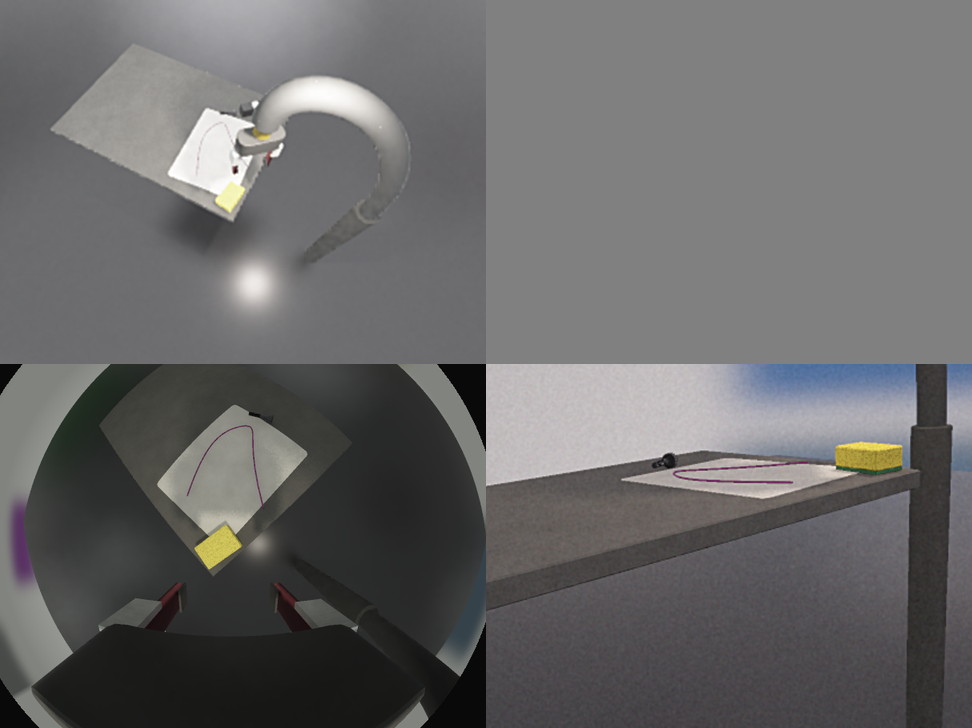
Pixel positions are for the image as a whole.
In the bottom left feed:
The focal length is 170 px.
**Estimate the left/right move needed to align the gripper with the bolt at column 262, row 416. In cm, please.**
Should be 9.1 cm right.

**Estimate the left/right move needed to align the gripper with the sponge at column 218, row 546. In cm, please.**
Should be 2.2 cm left.

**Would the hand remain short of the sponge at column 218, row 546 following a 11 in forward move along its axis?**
No

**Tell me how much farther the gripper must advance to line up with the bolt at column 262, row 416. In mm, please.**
The bolt at column 262, row 416 is 212 mm ahead.

